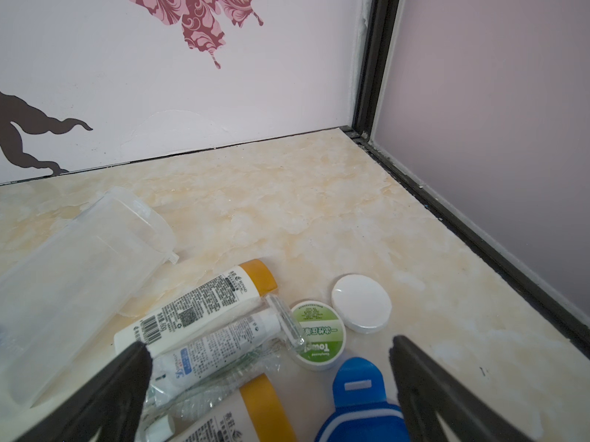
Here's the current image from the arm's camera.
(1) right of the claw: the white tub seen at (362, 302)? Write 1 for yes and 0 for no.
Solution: 1
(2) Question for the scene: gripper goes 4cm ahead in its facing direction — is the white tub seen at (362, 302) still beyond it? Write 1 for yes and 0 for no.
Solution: 1
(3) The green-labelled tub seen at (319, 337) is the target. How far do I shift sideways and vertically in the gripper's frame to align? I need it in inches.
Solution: 1.4in to the right and 2.7in down
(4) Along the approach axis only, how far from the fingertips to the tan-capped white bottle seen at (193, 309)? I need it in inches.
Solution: approximately 2.9in
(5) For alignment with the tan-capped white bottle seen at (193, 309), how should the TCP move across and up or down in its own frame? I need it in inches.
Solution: 2.3in to the left and 2.2in down
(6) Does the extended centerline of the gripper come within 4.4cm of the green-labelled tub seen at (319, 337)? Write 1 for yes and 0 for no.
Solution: 0
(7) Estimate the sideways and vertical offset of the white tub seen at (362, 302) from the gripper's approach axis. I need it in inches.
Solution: 2.9in to the right and 2.5in down
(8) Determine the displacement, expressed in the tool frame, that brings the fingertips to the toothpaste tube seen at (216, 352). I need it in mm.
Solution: 36mm to the left, 60mm down and 43mm forward
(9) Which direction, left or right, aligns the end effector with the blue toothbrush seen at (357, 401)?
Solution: right
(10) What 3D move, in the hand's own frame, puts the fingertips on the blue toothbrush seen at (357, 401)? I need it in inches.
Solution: 2.2in to the right, 3.3in down and 1.1in forward
